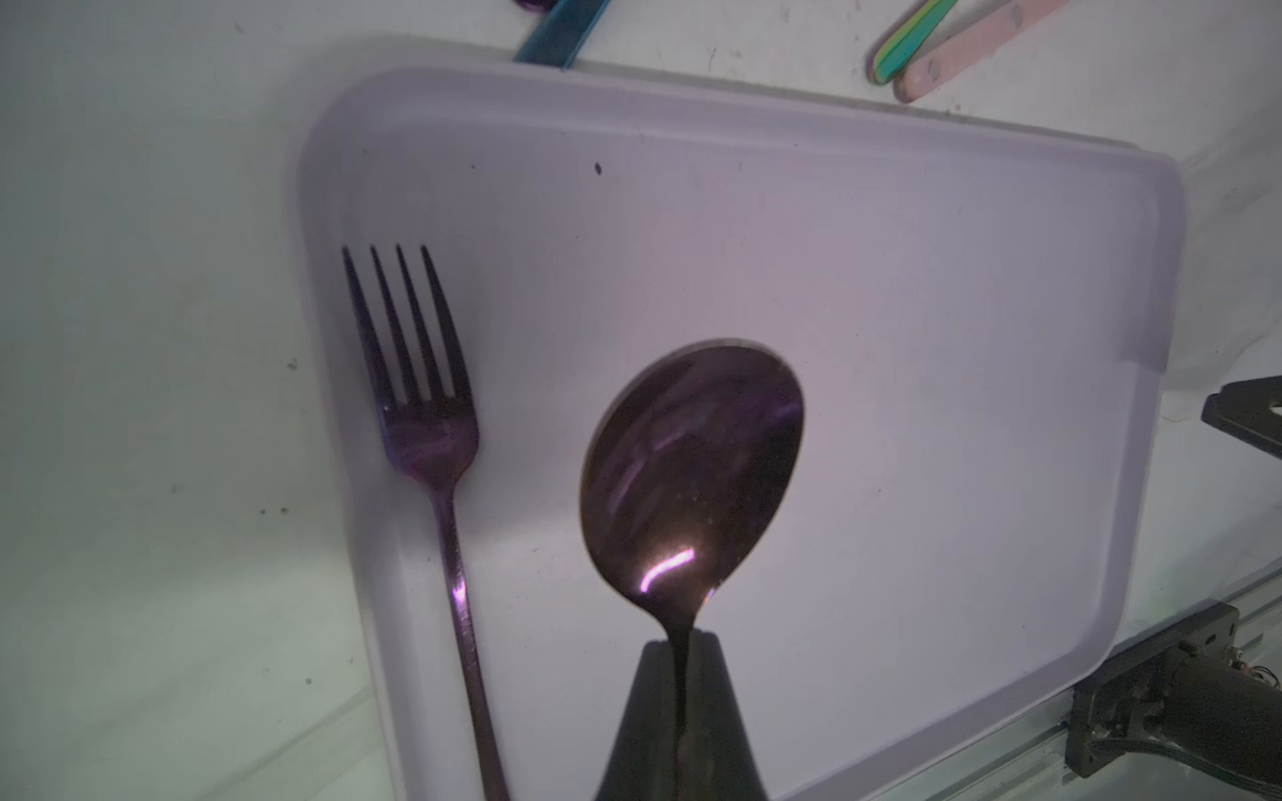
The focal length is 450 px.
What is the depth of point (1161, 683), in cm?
31.3
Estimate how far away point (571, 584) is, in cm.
15.2
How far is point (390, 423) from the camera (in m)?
0.122
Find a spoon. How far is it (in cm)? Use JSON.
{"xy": [705, 510], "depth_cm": 9.2}
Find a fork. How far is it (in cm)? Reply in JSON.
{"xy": [429, 426], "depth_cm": 12.4}
